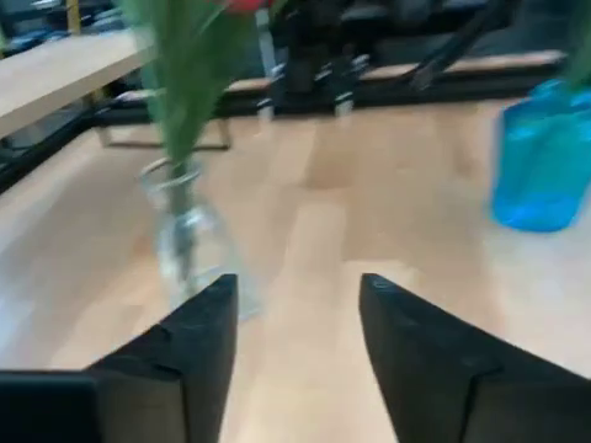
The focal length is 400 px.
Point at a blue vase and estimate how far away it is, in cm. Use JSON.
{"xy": [559, 131], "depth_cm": 24.4}
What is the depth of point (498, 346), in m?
0.065
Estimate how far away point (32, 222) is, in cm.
43.5
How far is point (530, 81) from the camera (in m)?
0.482
